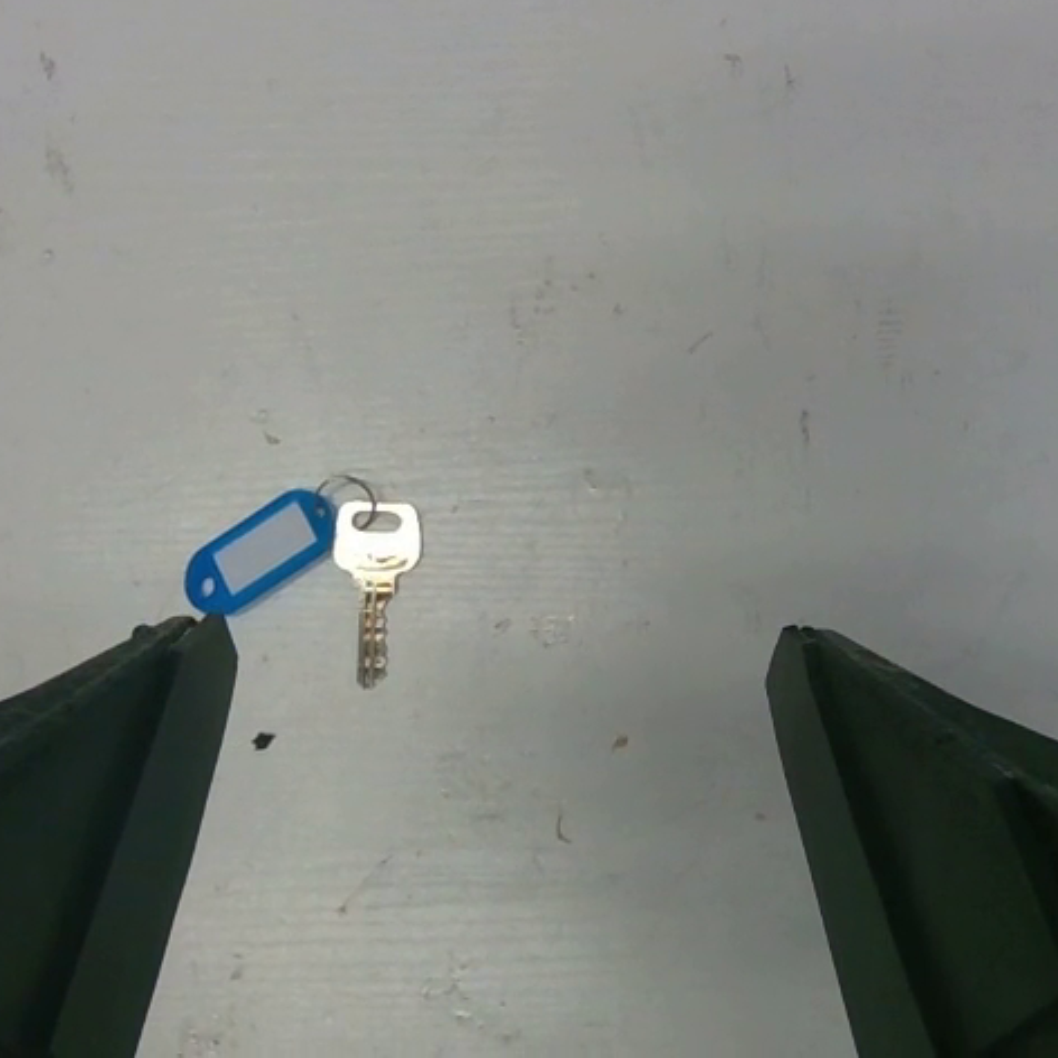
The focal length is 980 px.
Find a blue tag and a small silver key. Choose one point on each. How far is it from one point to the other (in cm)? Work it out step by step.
Blue tag: pixel (256, 554), depth ≈ 28.2 cm
Small silver key: pixel (375, 554), depth ≈ 28.0 cm
Gap in the image plane ≈ 3.5 cm
Depth gap = 28.2 - 28.0 = 0.2 cm
Distance = sqrt(gap in the image plane^2 + depth gap^2) = sqrt(3.5^2 + 0.2^2) = 3.5 cm
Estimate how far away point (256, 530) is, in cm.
28.3
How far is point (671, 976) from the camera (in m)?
0.265
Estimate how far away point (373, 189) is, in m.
0.289
